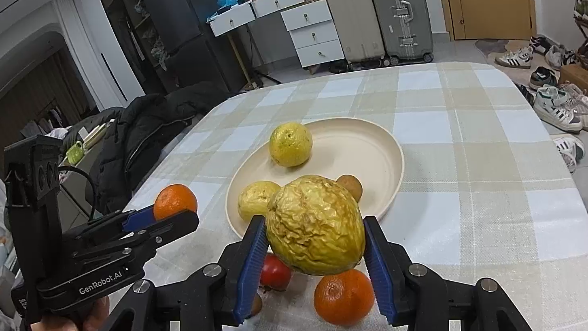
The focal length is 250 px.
> How wide does the wrinkled yellow fruit at 314,223 measure, in metres? Roughly is fine. Digits only.
0.04
> what is distance of the dark jacket at 152,118 to the camera
Report lengths in metres. Roughly is fine. Digits only.
0.77
> how far the dark jacket at 152,118 from the wrinkled yellow fruit at 314,223
Report lengths in metres. Roughly is fine. Digits only.
0.92
> Between the wrinkled yellow fruit at 314,223 and the tomato at 276,274, what's closest to the camera?
wrinkled yellow fruit
